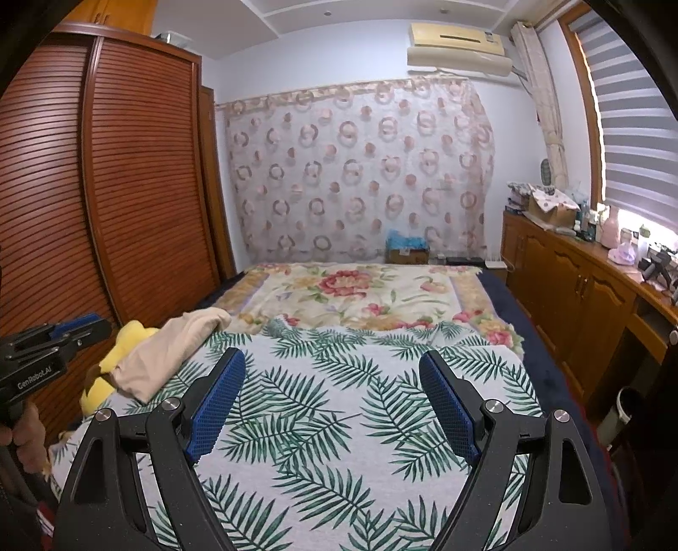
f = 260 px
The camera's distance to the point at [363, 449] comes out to 25 cm.
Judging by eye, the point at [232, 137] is 198 cm from the camera.
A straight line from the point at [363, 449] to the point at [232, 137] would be 246 cm long.
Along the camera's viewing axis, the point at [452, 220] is 192 cm out.
